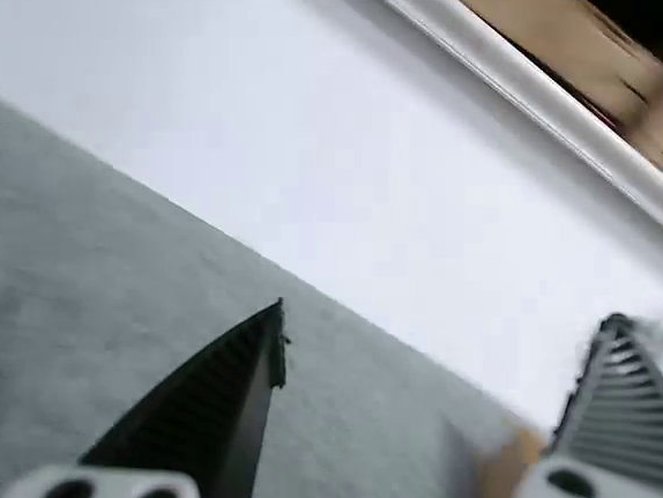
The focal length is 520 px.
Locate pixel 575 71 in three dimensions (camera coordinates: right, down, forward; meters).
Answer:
(0.218, -0.159, 0.471)

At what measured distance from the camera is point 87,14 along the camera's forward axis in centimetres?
38.8

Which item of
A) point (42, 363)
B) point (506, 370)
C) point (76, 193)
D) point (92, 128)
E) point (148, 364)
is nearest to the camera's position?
point (42, 363)

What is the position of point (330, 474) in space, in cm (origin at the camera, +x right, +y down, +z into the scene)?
(0.0, 13.3, 31.1)

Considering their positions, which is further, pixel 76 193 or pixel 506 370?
pixel 506 370

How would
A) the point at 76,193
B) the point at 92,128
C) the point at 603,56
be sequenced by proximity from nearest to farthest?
the point at 76,193, the point at 92,128, the point at 603,56

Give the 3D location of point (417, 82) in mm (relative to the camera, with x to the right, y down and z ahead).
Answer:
(71, -137, 428)

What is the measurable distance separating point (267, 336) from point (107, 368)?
0.18 m

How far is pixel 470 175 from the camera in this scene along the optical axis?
1.525 ft

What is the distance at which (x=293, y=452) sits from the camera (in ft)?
1.00

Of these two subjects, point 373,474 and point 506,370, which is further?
point 506,370

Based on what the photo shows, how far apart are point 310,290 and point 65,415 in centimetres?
27.0

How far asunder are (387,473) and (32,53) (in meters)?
0.41

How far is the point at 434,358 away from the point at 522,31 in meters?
0.32

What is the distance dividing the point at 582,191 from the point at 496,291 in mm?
122

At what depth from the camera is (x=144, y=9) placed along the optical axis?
38.8cm

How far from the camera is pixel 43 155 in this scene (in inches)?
15.00

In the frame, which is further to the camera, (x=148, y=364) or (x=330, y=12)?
(x=330, y=12)

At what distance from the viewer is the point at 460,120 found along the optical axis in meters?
0.45

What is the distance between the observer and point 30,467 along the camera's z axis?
0.20m

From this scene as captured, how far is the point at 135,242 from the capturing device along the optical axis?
0.37 meters

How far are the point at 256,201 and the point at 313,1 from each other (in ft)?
0.55

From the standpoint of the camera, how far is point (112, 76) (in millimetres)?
409
